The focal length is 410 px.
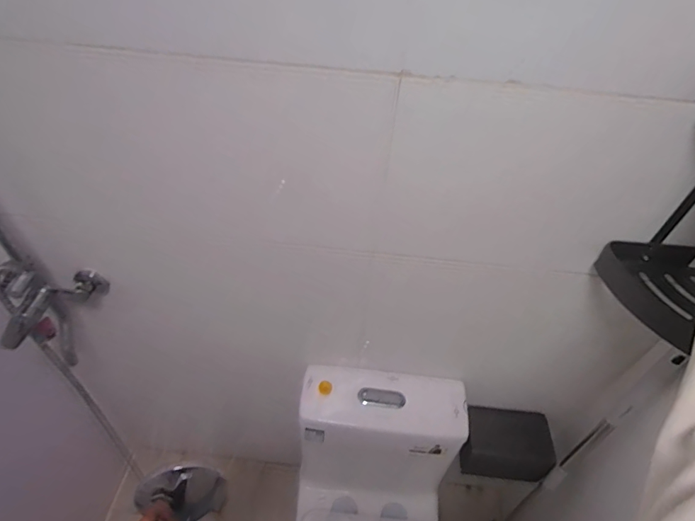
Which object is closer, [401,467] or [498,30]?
[498,30]

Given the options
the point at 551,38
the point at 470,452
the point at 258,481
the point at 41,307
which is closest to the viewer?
the point at 551,38

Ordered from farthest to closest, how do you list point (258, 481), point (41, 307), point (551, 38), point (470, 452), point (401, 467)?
point (258, 481), point (401, 467), point (470, 452), point (41, 307), point (551, 38)

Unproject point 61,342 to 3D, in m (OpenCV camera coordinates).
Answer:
(-0.597, 0.171, 0.856)

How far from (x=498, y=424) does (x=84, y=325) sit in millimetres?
994

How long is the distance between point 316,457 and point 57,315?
0.75 meters

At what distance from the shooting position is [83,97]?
698 millimetres

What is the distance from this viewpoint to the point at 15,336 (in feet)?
2.48

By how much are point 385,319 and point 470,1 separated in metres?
0.60

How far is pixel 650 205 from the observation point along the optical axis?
603 millimetres

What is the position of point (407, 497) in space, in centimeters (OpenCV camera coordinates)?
(16.3, 64.8, 112.4)

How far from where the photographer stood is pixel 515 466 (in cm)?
102.0

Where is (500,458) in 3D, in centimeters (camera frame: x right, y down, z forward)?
(37.7, 48.9, 102.0)

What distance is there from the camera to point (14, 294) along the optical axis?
28.73 inches

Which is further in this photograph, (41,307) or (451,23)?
(41,307)

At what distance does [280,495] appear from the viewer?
1.44m

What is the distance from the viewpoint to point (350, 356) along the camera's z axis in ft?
3.32

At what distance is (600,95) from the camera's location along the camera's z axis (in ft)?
1.67

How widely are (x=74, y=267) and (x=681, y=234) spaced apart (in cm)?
106.6

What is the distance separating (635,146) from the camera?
0.55 metres

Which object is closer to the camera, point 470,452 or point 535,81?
point 535,81

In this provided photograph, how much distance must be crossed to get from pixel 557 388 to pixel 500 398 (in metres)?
0.14

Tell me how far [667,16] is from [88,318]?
3.485 feet
